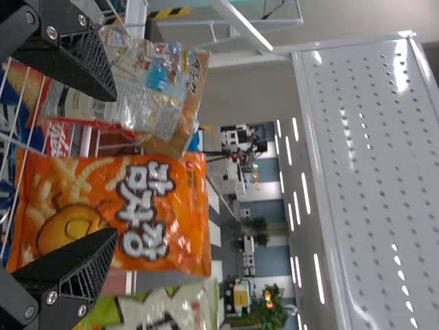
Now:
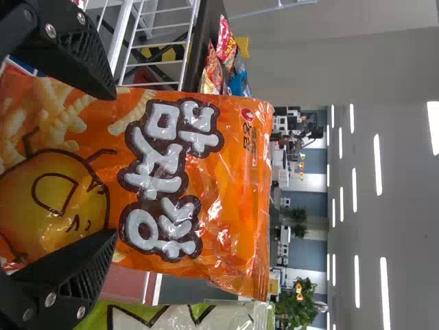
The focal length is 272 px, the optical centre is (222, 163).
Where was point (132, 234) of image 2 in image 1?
[127, 248]
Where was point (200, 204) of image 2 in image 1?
[165, 224]
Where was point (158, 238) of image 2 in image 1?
[143, 248]
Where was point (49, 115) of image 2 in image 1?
[66, 183]
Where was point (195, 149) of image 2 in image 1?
[159, 192]
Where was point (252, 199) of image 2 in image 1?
[197, 217]
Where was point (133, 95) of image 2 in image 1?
[116, 164]
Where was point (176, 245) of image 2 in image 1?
[154, 251]
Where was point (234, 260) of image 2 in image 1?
[189, 255]
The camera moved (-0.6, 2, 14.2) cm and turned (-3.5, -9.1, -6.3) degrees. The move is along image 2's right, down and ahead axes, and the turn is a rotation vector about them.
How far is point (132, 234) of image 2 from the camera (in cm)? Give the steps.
Same point in image 1: (127, 248)
Lens distortion: small
Without the rotation = (127, 248) rotated by (3.5, 9.1, 6.3) degrees = (167, 219)
Parallax in x = 167 - 132 = 35 px
Pixels from centre = 167 - 222 = -55 px
Depth = (focal length × move right - pixels from centre × move ahead) / parallax = (272 × (-0.6) - (-55) × 14.2) / 35 = (-163.2 - (-781)) / 35 = 617.8 / 35 = 17.7 cm
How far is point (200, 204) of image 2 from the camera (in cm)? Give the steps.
Same point in image 1: (165, 224)
Lens distortion: small
Without the rotation = (165, 224) rotated by (3.5, 9.1, 6.3) degrees = (204, 202)
Parallax in x = 204 - 200 = 4 px, too small to triangulate
Depth ≈ 18.8 cm
